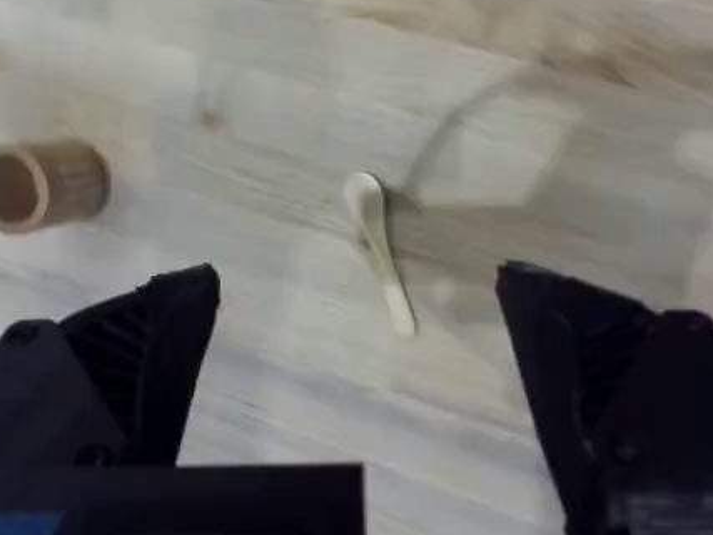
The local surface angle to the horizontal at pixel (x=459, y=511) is 0°.
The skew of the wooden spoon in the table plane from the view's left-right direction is 75°.
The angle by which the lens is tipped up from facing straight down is 18°.
